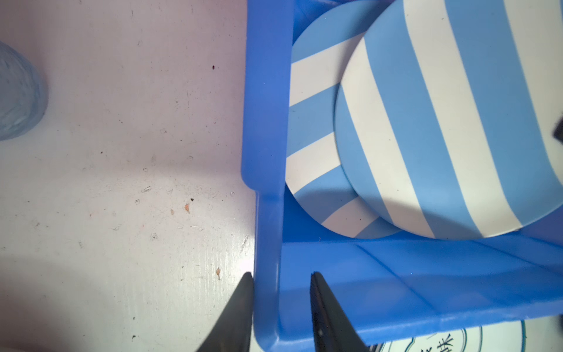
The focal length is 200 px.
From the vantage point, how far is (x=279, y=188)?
8.6 centimetres

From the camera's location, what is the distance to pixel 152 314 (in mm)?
173

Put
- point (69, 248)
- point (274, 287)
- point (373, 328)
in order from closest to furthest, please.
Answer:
point (274, 287), point (373, 328), point (69, 248)

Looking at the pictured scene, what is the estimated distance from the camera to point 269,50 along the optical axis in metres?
0.081

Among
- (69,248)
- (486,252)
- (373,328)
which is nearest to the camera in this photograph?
(373,328)

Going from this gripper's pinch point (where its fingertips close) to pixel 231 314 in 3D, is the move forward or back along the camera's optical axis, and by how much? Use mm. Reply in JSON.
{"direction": "back", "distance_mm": 26}

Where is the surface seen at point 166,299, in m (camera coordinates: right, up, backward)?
(-0.103, -0.105, -0.175)

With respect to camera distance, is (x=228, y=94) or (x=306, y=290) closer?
(x=306, y=290)

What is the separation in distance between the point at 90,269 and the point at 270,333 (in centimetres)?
16.4

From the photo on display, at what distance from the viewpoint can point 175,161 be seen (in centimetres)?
16.7

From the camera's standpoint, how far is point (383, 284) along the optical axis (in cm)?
14.4

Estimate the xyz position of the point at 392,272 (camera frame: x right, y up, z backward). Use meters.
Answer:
(0.087, -0.074, -0.157)

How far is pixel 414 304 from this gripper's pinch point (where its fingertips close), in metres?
0.100

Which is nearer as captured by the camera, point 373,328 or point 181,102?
point 373,328

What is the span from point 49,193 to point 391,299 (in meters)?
0.260

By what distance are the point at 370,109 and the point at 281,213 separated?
0.415 feet

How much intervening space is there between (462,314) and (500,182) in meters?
0.103

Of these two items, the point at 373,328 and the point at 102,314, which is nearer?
the point at 373,328

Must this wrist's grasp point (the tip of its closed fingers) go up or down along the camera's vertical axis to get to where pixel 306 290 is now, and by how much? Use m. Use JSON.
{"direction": "down", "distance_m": 0.024}

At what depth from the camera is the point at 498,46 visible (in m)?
0.141

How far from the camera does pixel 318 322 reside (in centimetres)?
8.0

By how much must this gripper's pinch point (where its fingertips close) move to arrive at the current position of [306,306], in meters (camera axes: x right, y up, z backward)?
(0.015, -0.026, -0.028)

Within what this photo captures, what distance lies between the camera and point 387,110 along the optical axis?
6.46 inches

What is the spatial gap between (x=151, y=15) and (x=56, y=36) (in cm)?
6.7

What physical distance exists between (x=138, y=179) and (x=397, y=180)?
21.9cm

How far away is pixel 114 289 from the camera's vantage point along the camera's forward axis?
0.543 ft

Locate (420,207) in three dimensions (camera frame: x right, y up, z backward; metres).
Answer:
(0.122, -0.029, -0.174)
